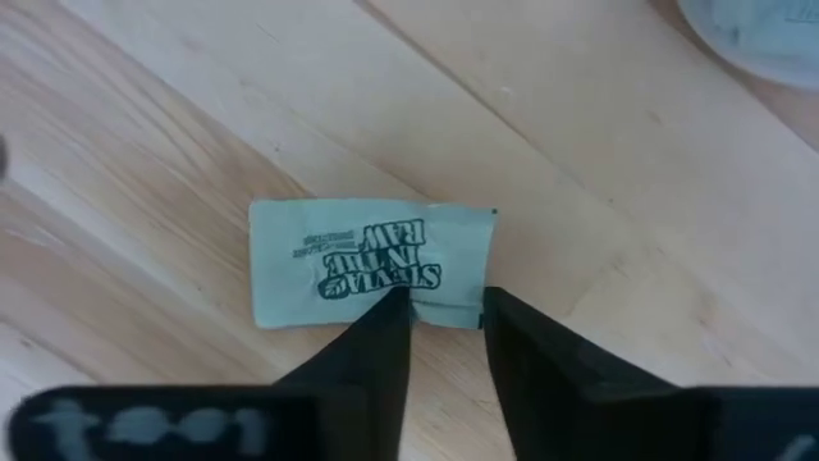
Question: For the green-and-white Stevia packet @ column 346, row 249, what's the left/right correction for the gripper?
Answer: left by 1.0in

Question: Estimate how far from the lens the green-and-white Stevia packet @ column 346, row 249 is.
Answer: 3.8in

